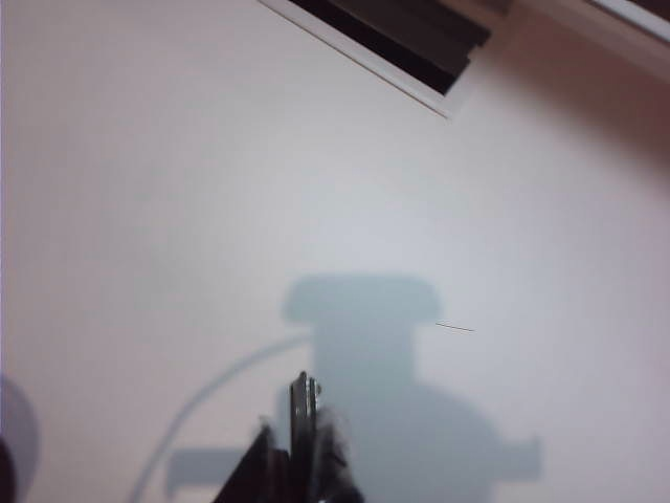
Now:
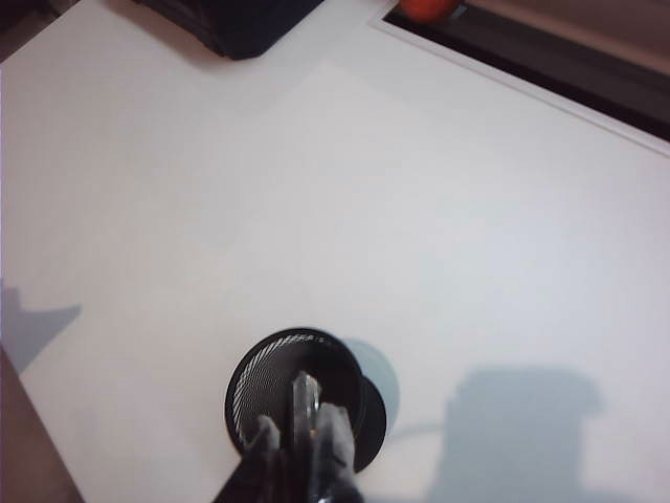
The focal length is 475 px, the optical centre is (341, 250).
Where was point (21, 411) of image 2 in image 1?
out of view
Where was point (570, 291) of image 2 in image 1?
[287, 273]
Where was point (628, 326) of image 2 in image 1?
[351, 314]
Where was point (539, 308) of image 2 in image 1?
[248, 298]
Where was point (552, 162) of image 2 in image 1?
[278, 98]
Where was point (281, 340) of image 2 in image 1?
out of view
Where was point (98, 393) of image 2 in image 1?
out of view
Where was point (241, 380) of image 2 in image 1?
out of view
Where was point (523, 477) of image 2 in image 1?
out of view
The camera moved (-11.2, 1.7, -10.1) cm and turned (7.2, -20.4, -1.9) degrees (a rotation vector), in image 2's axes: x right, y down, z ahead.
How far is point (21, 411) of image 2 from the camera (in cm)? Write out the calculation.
Match in image 1: out of view, so can't triangulate
Estimated depth ≈ 46.1 cm
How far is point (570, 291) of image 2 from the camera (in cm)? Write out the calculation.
Match in image 1: (287, 273)
Lens distortion: small
Without the rotation = (287, 273) rotated by (-7.2, 20.4, 1.9) degrees = (458, 336)
Shift in x = 458 - 570 = -112 px
Pixels from centre = 458 - 341 = 117 px
Depth = (focal length × move right - pixels from centre × move ahead) / shift = (475 × (-11.2) - 117 × (-10.1)) / (-112) = (-5320 - (-1181.7)) / (-112) = -4138.3 / (-112) = 36.9 cm
